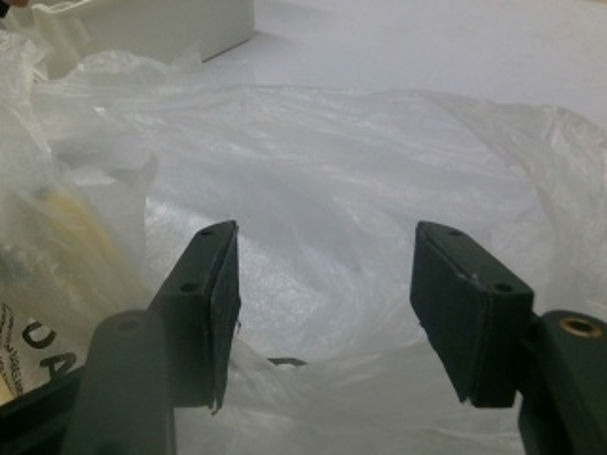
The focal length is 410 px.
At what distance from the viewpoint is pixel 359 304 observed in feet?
0.608

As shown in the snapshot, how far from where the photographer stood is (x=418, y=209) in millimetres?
223

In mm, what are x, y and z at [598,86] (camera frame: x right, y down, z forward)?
(199, -95, 283)

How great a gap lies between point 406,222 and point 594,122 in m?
0.145

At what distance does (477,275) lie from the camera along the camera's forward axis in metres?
0.078

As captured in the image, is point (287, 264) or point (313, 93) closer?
point (287, 264)

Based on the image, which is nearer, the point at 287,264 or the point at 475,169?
the point at 287,264

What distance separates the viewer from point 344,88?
0.313 m

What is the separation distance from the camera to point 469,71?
31.3 centimetres

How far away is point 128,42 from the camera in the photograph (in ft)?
1.005

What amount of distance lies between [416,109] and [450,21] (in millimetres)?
162

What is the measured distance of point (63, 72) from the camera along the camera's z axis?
30.5cm

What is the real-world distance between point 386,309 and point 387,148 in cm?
11.4

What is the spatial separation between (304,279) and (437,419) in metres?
0.081

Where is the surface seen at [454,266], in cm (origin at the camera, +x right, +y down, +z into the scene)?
(3.0, 0.8, 8.3)

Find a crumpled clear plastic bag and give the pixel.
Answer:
(344,171)

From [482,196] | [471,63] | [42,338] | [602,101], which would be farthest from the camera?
[471,63]

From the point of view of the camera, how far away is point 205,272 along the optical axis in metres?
0.078
